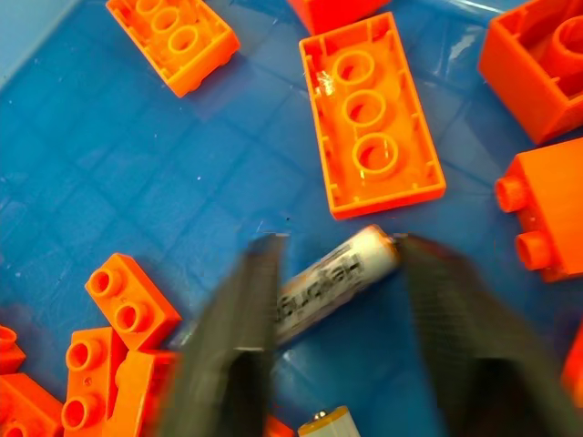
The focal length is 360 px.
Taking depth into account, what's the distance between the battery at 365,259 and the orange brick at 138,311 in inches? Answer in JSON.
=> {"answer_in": 2.9}
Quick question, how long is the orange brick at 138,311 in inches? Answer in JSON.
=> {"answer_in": 1.3}
